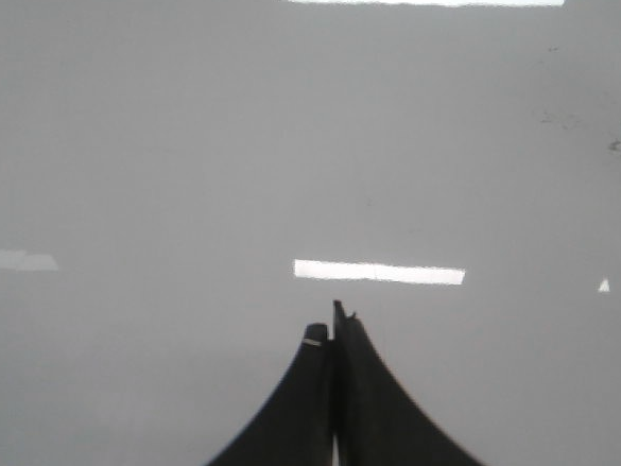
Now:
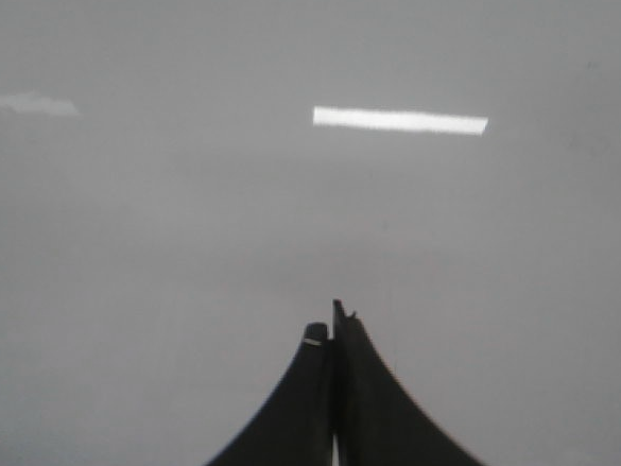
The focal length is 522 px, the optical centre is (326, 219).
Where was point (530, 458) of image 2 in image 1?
out of view
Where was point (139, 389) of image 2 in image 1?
[92, 392]
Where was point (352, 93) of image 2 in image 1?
[335, 77]
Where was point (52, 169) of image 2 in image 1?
[34, 147]
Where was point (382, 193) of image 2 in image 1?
[365, 169]
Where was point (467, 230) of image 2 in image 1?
[452, 205]
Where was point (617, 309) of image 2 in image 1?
[615, 286]
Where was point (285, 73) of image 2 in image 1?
[271, 60]
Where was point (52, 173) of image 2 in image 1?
[33, 151]
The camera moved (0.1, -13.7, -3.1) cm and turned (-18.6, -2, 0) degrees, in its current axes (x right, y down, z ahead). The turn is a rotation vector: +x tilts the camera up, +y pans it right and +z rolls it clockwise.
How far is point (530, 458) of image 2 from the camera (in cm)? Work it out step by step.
In image 1: out of view, so can't triangulate
Estimated depth ≈ 41.0 cm
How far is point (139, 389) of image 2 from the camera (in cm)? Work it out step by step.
In image 1: (92, 392)
Lens distortion: small
With the camera's turn undone = (92, 392) rotated by (18.6, 2, 0) degrees = (125, 215)
Shift in y = 215 − 389 = -174 px
Pixels from centre = 215 − 219 = -4 px
Depth = (focal length × move down − pixels from centre × move ahead) ÷ shift = (522 × (-13.7) − (-4) × (-3.1)) ÷ (-174) = (-7151.4 − 12.4) ÷ (-174) = -7163.8 ÷ (-174) = 41.2 cm
